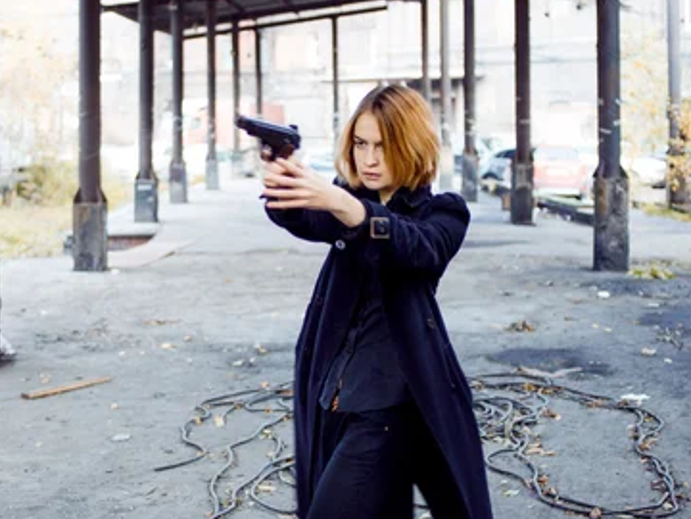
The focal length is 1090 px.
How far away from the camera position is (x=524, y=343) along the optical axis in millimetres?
8139

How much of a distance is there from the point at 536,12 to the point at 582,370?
3690 centimetres

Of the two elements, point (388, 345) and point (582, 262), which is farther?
point (582, 262)

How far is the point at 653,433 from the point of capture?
5.73 metres

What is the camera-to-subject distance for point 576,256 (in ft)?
44.2

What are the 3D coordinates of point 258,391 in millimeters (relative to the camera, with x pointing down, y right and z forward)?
(803, -534, 6688)

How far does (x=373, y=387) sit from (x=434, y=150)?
64 centimetres

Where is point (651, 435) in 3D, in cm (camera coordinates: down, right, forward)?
(90, 157, 569)

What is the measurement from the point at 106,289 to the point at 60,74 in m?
20.8

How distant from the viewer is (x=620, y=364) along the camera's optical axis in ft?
24.4

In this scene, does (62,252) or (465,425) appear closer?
(465,425)

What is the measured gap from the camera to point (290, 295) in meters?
10.8

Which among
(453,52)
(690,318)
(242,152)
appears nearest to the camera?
(690,318)

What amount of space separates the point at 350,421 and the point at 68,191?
23.1m

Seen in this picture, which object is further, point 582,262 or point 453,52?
point 453,52

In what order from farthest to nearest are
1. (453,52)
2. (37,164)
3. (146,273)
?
(453,52) > (37,164) > (146,273)

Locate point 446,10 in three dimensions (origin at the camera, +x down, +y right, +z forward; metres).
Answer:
(-5.99, 2.43, 26.34)

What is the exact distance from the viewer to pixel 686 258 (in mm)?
13335

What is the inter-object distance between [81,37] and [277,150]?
9947 millimetres

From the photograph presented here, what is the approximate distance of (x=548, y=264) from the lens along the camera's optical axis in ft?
42.0

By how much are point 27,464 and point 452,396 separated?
10.5 ft

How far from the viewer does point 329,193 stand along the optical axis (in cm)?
246

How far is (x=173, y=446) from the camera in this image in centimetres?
560
